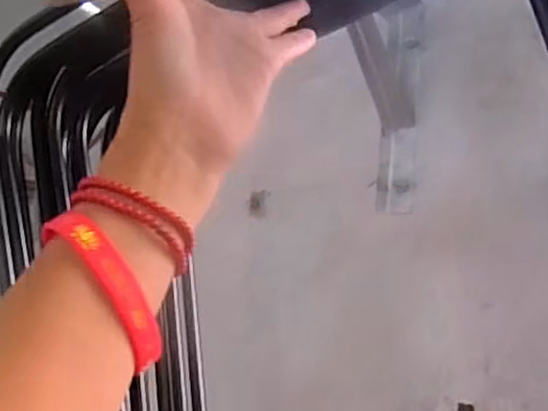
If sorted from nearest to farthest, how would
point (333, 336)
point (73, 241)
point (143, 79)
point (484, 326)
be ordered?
point (73, 241) < point (143, 79) < point (484, 326) < point (333, 336)

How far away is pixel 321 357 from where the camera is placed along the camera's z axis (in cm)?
94.5

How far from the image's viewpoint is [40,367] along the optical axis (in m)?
0.23

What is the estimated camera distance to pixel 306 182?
99.3 centimetres

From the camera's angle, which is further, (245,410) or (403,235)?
(245,410)

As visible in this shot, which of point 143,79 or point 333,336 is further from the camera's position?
point 333,336

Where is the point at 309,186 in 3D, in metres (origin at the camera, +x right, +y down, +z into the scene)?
(0.051, -0.030, 0.990)

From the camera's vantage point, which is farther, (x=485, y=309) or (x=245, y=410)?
(x=245, y=410)

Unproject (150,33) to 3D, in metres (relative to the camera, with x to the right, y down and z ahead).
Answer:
(-0.055, -0.076, 0.275)

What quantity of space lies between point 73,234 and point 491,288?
2.243ft

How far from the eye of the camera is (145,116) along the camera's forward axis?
275 mm

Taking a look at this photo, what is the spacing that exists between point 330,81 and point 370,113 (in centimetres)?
8.2

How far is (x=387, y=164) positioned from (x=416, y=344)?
0.777 ft

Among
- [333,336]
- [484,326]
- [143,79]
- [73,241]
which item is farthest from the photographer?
[333,336]

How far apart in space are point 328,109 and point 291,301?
29.0 centimetres

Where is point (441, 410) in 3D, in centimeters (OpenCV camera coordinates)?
(19.9, 24.4, 81.9)

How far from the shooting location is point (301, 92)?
0.98 m

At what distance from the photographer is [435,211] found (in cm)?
87.8

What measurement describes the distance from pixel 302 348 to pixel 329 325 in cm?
5.5

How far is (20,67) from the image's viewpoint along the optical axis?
0.40 m

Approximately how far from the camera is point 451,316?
84.3 cm

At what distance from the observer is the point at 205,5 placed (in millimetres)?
328

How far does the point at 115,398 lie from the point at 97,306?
37 millimetres
